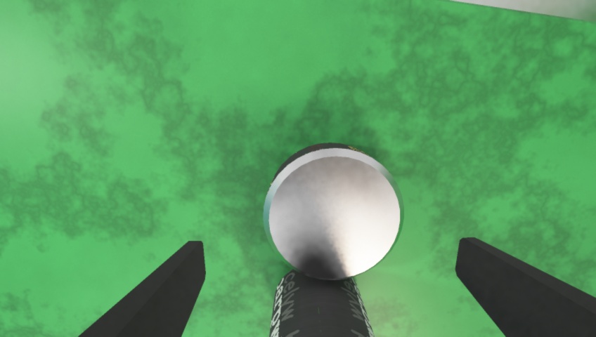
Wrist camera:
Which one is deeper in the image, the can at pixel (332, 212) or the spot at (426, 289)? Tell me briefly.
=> The spot at (426, 289), it's more distant.
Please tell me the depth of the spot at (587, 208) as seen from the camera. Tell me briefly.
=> Roughly 7.4 in from the viewpoint.
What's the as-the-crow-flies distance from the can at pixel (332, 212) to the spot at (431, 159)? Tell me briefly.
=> About 3.3 in, straight-line.
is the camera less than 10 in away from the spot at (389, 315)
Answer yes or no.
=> Yes.
